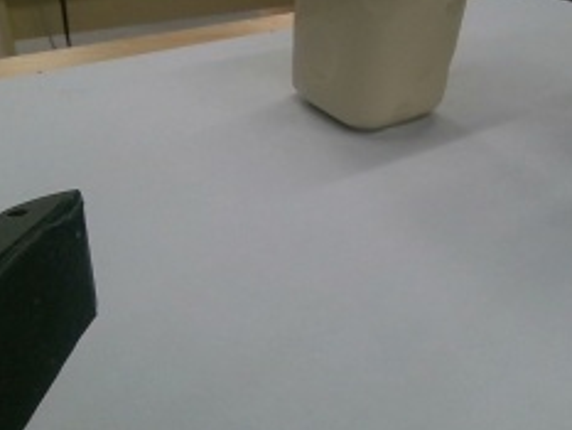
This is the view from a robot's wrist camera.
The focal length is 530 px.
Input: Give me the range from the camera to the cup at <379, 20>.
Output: 0.28 m
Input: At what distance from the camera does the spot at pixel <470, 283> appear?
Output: 0.22 m
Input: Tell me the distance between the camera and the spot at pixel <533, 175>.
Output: 0.29 m
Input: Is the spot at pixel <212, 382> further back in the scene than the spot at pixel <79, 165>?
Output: no
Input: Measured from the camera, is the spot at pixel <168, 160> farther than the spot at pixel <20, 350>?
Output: yes
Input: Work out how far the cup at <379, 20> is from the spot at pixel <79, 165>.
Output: 0.17 m
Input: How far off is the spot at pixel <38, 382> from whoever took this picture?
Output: 0.08 m
